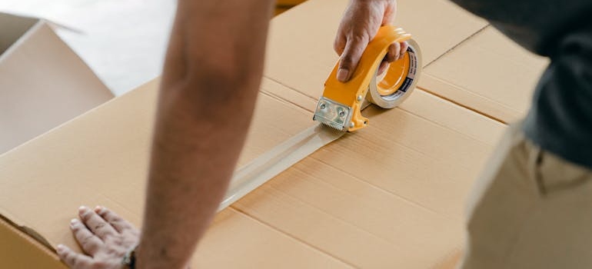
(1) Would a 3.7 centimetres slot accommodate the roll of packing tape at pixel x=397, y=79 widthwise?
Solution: no
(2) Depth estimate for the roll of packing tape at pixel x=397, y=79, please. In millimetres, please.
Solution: around 1499 millimetres
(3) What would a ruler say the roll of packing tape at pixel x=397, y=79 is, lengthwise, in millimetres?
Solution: around 95 millimetres
